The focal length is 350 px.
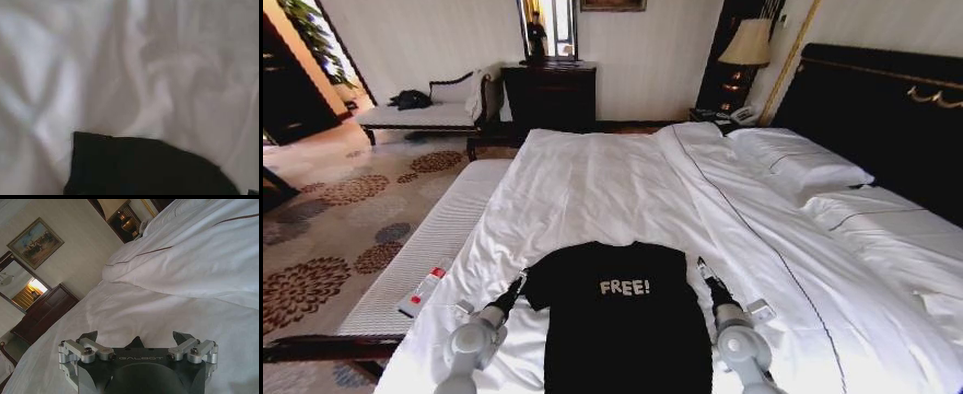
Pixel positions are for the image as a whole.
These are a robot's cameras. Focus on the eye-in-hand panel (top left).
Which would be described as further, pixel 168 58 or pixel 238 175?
pixel 238 175

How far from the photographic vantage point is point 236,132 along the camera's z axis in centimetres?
45.2

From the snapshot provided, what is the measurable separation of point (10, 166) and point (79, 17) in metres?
0.129

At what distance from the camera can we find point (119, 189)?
0.232 metres

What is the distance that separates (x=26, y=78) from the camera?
0.197 m

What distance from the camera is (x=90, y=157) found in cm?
21.5

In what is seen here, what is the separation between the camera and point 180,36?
0.426 meters

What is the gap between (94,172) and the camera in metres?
0.216

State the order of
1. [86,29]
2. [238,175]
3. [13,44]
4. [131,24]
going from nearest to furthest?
[13,44]
[86,29]
[131,24]
[238,175]

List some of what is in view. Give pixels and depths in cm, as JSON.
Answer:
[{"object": "sleeve", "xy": [149, 179], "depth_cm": 25.5}]

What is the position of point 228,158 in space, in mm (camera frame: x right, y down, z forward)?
(118, 73, 408)

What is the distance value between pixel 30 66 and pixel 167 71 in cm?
16.9

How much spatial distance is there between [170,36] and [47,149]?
9.51 inches

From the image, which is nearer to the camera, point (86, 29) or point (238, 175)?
point (86, 29)

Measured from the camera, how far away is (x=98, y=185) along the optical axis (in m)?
0.219

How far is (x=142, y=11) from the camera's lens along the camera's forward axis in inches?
13.64

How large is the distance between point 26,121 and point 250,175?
0.362 meters

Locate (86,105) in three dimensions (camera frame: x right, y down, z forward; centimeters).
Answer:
(-2.7, 0.5, 22.5)
